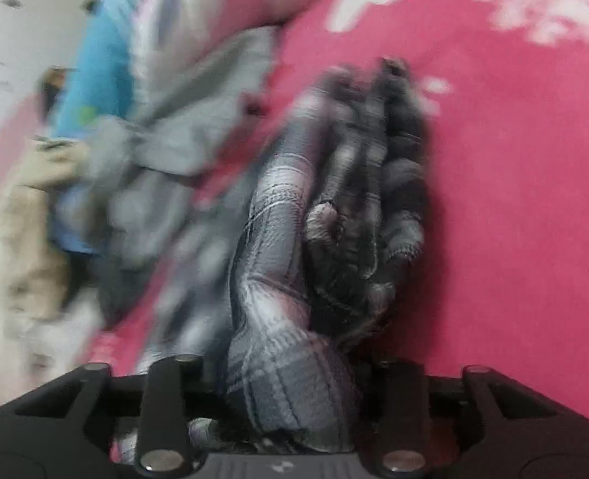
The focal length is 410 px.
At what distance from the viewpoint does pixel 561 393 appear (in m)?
0.096

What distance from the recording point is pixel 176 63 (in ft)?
1.814

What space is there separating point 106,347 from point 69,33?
199.7cm

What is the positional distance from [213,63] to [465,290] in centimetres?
53.0

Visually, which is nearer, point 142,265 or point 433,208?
point 433,208

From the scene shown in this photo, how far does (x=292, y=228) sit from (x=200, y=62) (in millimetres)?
536

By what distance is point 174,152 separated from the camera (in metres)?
0.512

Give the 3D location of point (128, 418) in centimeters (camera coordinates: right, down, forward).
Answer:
(-3.8, 4.1, 8.2)

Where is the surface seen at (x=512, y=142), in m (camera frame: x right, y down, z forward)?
(0.092, -0.041, 0.153)

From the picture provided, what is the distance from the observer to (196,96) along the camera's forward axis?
57.0cm

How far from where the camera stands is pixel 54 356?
60.2 centimetres

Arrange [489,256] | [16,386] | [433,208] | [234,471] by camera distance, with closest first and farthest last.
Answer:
[234,471] < [489,256] < [433,208] < [16,386]

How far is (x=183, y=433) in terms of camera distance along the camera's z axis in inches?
2.46

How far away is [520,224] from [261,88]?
16.87 inches

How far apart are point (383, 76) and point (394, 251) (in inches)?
5.17

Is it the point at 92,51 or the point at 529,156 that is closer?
the point at 529,156

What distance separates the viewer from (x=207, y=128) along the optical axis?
43.9 centimetres

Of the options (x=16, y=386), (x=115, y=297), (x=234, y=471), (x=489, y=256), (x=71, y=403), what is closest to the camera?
(x=234, y=471)

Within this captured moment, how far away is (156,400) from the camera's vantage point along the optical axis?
0.073 meters

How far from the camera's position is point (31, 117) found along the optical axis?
55.53 inches

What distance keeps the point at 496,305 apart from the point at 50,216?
69.0 centimetres

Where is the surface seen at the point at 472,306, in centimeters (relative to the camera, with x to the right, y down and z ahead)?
(6.5, 2.4, 13.8)

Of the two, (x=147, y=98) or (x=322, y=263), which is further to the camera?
(x=147, y=98)
